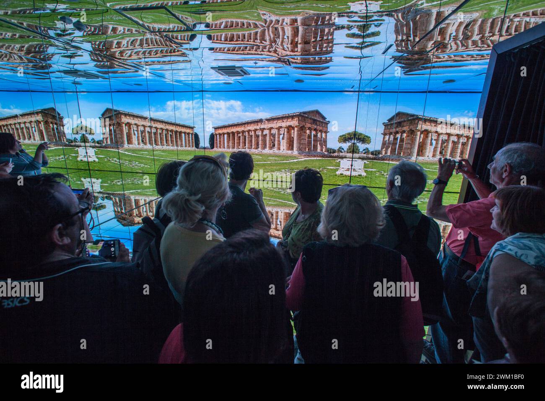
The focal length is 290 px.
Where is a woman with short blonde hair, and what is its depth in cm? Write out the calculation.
Location: (354, 289)
Edges: (338, 188), (366, 361)
Apparent size = √((366 − 338)² + (361 − 188)²) = 175 px
Actual size ≈ 59.8 cm
Distance from the camera = focal length × actual size ÷ apparent size = 290 × 59.8 ÷ 175 = 99.1 cm
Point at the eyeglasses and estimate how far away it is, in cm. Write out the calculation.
Location: (344, 186)
Edges: (327, 191), (366, 185)
Apparent size = √((366 − 327)² + (191 − 185)²) = 39 px
Actual size ≈ 14.9 cm
Distance from the camera = focal length × actual size ÷ apparent size = 290 × 14.9 ÷ 39 = 110.8 cm
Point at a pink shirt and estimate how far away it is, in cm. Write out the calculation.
Location: (406, 305)
Edges: (289, 283), (421, 316)
Apparent size = √((421 − 289)² + (316 − 283)²) = 136 px
Actual size ≈ 46.9 cm
Distance from the camera = focal length × actual size ÷ apparent size = 290 × 46.9 ÷ 136 = 100.0 cm
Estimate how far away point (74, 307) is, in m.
0.849
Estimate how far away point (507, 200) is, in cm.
102.3
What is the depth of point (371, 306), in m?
0.951
